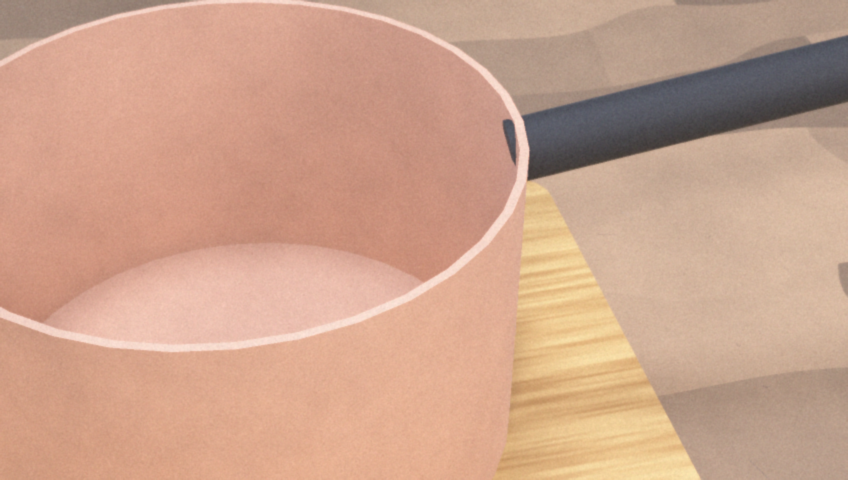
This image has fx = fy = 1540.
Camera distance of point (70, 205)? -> 591 mm
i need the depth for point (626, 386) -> 575 mm
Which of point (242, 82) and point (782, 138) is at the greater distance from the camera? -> point (782, 138)
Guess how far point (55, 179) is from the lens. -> 580 mm
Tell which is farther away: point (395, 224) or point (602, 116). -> point (395, 224)
